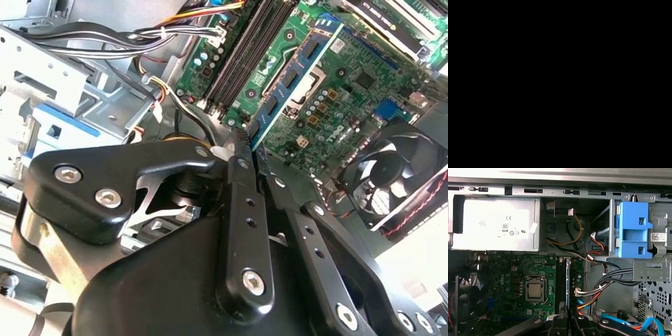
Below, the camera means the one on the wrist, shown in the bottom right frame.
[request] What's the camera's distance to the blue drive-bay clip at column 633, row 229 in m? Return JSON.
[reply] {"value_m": 0.198}
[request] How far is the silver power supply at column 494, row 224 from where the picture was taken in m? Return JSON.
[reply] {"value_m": 0.206}
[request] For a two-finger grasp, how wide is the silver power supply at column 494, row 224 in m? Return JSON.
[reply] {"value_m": 0.075}
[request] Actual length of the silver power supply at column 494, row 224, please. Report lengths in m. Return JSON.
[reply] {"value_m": 0.113}
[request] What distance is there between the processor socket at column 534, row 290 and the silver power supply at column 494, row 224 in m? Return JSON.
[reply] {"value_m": 0.196}
